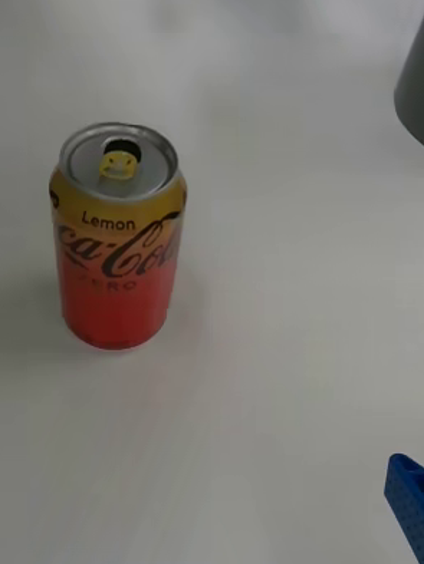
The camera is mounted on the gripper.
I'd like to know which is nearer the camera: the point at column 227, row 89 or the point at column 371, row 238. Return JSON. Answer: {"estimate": "point at column 371, row 238"}
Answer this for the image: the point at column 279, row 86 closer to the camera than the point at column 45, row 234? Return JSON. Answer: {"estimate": false}
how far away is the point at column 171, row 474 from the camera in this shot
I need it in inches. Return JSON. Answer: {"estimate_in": 11.4}
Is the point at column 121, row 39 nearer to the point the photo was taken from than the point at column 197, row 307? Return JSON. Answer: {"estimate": false}
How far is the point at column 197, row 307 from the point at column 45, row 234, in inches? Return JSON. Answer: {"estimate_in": 4.5}
